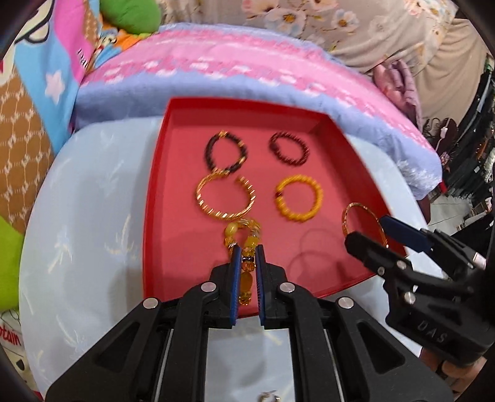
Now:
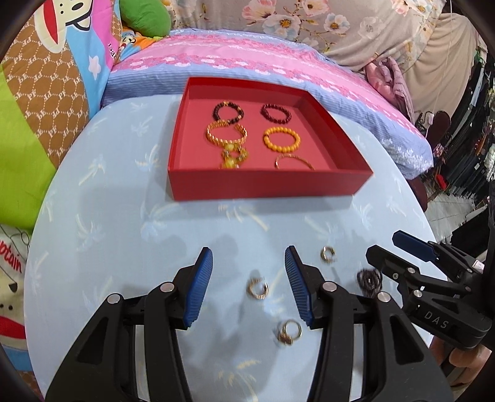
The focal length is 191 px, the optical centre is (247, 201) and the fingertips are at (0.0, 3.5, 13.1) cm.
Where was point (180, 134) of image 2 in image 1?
[159, 200]
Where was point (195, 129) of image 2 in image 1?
[182, 184]
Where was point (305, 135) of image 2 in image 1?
[325, 182]
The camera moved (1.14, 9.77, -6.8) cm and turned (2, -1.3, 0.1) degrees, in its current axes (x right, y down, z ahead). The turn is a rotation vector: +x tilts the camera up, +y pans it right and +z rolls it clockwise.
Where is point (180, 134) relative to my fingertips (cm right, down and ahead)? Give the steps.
Match in image 1: (159, 200)
Lens distortion: too large to triangulate
Depth ~ 22.7 cm
Right of the camera ~ -8.7 cm
Down from the camera ~ -8.7 cm
Offset = (right, down, depth) - fingertips = (-8.7, -8.7, 22.7) - (0.0, 3.5, 13.1) = (-8.7, -12.2, 9.6) cm
Between the fingers? no
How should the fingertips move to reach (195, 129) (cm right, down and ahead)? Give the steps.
Match in image 1: (182, 184)
Lens distortion: too large to triangulate
Depth ~ 26.2 cm
Right of the camera ~ -7.7 cm
Down from the camera ~ -10.7 cm
Offset = (right, down, depth) - fingertips = (-7.7, -10.7, 26.2) - (0.0, 3.5, 13.1) = (-7.7, -14.2, 13.1) cm
Between the fingers? no
